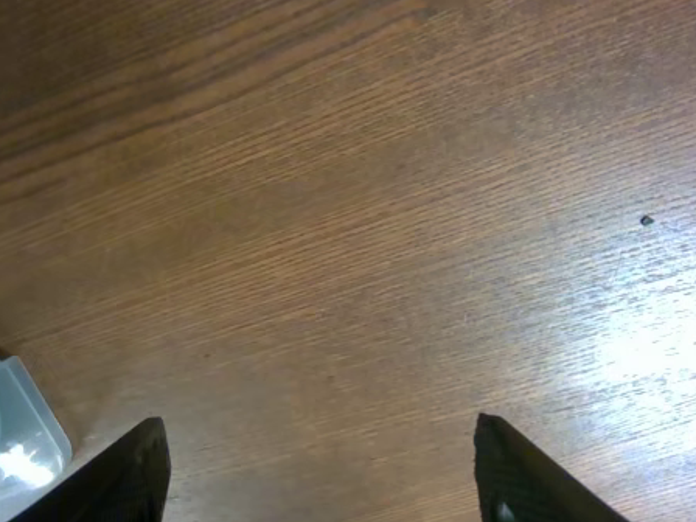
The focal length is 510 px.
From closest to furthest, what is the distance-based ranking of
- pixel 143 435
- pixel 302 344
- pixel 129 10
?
1. pixel 143 435
2. pixel 129 10
3. pixel 302 344

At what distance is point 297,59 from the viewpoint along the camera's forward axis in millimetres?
214

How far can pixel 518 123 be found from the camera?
0.219 meters

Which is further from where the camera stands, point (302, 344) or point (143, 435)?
point (302, 344)

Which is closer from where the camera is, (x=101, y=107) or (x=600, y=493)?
(x=101, y=107)

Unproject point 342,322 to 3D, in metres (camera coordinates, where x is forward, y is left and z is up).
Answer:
(0.246, 0.003, -0.030)

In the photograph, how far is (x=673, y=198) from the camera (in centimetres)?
22.6

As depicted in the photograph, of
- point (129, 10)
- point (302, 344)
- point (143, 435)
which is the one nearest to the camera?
point (143, 435)

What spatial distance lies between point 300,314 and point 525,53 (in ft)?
0.495

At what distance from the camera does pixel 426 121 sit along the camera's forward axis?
0.220 m

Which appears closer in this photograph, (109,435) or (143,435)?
(143,435)

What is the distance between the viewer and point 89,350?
254 mm

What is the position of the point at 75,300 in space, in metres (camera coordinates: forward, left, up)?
(0.246, 0.139, -0.020)

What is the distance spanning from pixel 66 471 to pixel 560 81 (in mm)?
321

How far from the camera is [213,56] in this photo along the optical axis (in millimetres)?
214

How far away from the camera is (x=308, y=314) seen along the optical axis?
0.805 feet

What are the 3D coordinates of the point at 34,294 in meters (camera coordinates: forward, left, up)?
(0.246, 0.160, -0.017)

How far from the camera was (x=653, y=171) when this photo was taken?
0.224 meters

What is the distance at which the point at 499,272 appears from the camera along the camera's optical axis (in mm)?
237

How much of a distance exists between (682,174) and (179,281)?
0.230 metres

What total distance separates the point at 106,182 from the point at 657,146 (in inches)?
9.62

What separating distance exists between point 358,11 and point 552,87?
0.087 meters

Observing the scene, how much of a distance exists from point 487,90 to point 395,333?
11.7cm
